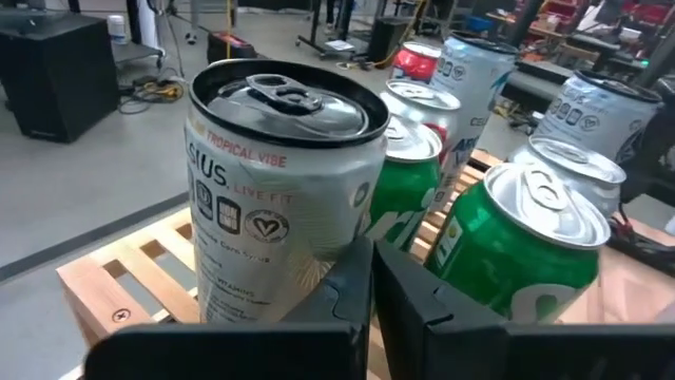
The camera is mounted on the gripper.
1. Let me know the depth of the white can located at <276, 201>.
~10 centimetres.
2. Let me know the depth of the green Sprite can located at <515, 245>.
~13 centimetres.
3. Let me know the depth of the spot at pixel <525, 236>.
~13 centimetres.
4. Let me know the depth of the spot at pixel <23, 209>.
~144 centimetres.
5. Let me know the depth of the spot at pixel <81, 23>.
~188 centimetres.
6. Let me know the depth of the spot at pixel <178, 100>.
~253 centimetres.
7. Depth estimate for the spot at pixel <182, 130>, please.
~222 centimetres.
